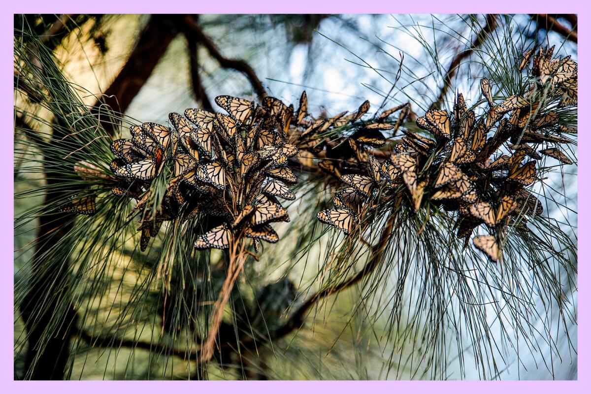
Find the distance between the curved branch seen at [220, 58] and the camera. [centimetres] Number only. 102.3
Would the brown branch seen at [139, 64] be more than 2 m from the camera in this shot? Nope.
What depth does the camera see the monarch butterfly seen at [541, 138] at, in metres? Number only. 0.682
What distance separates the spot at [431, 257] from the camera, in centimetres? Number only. 72.8
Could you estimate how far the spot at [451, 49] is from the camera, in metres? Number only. 0.949
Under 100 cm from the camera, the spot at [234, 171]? Yep.
